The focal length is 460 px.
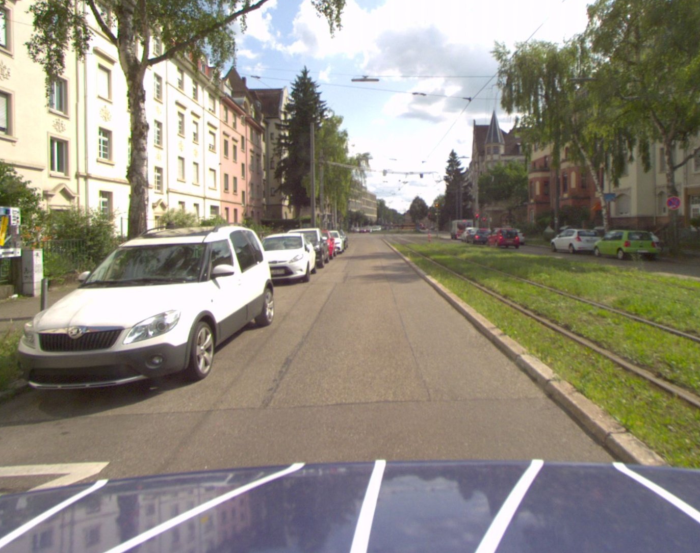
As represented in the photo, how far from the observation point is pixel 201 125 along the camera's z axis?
37.0m

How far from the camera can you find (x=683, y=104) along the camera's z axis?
64.0ft

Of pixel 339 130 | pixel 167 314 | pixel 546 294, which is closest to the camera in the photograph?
pixel 167 314

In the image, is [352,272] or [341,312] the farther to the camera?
[352,272]

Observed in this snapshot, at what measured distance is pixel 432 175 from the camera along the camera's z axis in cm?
4350

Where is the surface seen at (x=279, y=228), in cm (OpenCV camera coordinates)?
(-647, -459, 4360)

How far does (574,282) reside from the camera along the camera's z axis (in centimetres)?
1145

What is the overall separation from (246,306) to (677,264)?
20404 mm

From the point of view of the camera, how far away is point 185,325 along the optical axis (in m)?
4.84

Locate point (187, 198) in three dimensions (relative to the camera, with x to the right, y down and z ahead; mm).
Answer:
(-11882, -5825, 34763)

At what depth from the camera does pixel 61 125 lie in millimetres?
20882

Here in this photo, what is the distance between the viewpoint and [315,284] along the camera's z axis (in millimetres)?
14006

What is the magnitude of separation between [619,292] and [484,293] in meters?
3.26

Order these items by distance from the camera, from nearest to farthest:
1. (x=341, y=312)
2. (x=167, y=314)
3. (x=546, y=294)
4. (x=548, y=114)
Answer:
(x=167, y=314) → (x=341, y=312) → (x=546, y=294) → (x=548, y=114)

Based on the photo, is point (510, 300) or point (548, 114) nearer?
point (510, 300)

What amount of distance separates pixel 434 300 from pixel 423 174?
34164 mm

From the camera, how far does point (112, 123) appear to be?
24463mm

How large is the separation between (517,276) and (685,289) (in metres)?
4.18

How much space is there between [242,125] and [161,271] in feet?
153

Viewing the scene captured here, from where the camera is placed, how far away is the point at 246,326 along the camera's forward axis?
6.61 meters

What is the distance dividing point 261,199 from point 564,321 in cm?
5332

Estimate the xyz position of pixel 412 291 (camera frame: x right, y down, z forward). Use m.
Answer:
(1.59, 0.35, 11.67)

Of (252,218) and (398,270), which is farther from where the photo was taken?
(252,218)
